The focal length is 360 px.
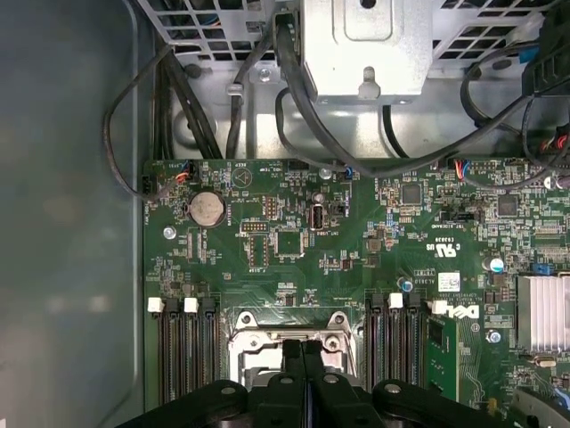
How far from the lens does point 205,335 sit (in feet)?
0.696

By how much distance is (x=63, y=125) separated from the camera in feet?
0.472

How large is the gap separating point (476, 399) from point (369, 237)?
117 mm

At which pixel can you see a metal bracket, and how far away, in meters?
(366, 45), 0.131 meters

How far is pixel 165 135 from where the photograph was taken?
8.99 inches

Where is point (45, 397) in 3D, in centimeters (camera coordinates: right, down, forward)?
(-8.9, 6.7, 13.2)

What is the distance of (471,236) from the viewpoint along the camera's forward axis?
0.695 ft

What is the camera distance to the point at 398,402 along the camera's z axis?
0.101 meters

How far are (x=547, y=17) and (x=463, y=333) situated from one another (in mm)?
172

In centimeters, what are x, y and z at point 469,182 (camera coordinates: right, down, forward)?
(10.4, -2.0, 19.6)

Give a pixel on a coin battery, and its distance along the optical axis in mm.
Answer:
(207, 207), 208 mm

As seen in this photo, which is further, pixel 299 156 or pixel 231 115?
pixel 231 115

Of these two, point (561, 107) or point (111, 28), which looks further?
point (561, 107)

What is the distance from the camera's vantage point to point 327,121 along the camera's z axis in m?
0.227

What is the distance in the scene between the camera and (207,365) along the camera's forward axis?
0.211 metres

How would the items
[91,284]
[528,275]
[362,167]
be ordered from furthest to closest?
[528,275]
[362,167]
[91,284]

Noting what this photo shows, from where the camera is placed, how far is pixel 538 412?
171mm

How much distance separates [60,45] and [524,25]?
0.220 meters

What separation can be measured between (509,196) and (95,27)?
0.244 m
